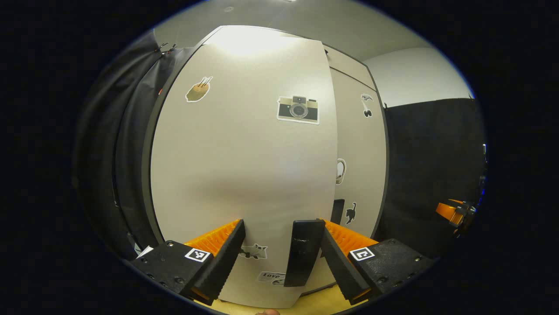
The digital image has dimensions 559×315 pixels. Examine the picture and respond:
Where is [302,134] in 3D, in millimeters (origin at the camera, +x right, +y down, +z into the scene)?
(24, -29, 138)

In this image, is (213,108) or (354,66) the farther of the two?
(354,66)

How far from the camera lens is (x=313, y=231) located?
0.366 feet

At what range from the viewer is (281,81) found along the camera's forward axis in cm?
14.2

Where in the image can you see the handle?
(301, 253)

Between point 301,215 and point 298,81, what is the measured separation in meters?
0.172

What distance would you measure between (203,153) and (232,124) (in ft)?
0.142

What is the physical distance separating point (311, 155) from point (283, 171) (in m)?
0.033

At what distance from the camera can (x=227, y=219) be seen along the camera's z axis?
0.121m

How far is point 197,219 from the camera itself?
4.57 inches

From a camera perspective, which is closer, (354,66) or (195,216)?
(195,216)

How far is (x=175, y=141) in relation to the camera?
12.0 cm

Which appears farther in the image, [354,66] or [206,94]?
[354,66]

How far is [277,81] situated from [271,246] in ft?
0.693

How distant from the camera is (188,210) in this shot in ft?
0.379

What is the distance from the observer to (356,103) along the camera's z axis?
25.3 cm

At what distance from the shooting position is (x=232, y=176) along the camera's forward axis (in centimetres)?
12.6

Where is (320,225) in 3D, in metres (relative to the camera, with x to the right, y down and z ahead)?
(0.038, 0.068, 0.112)
